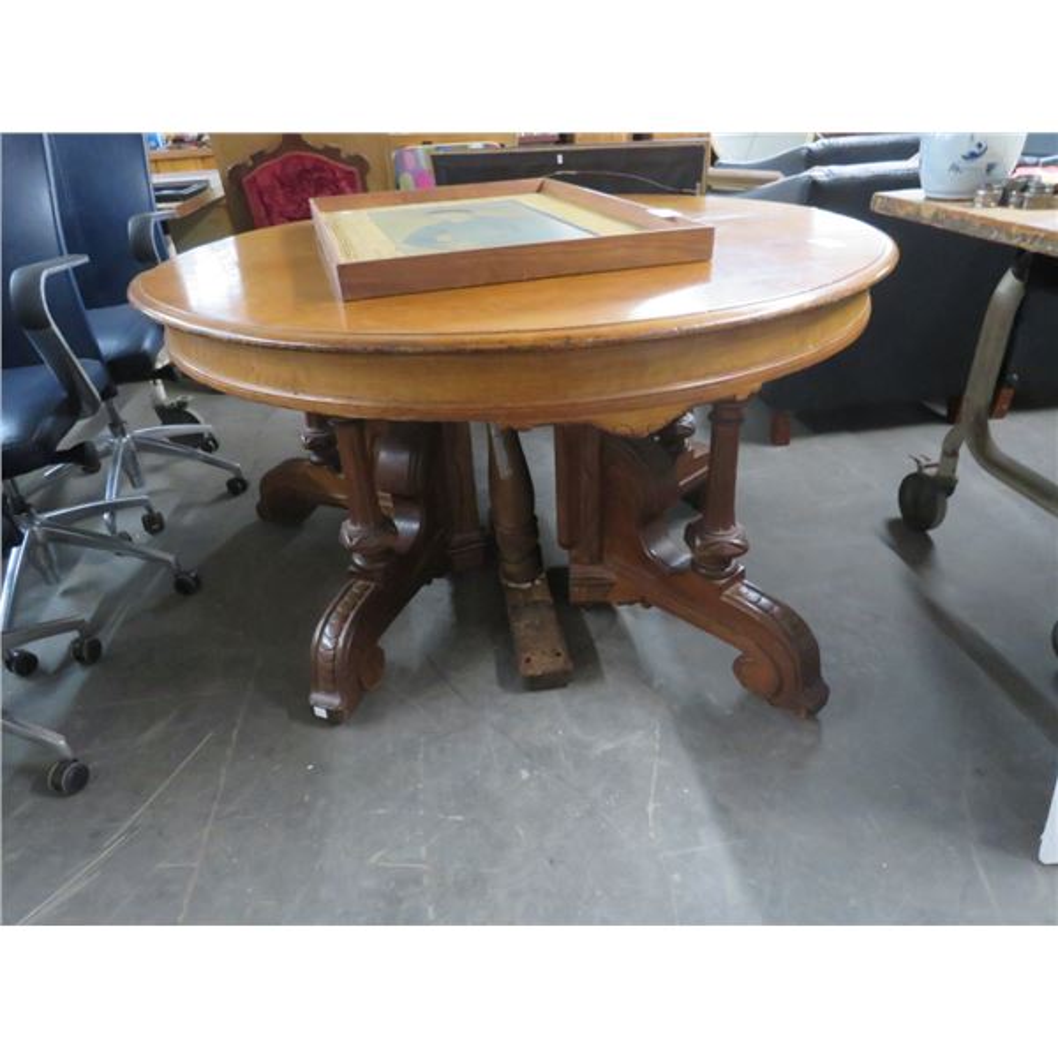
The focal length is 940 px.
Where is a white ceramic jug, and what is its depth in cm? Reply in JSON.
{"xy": [967, 161], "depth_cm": 187.3}
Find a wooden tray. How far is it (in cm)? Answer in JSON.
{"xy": [492, 235], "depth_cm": 143.8}
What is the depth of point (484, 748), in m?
1.793
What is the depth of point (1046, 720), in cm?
179.1
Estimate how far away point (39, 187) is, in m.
2.107
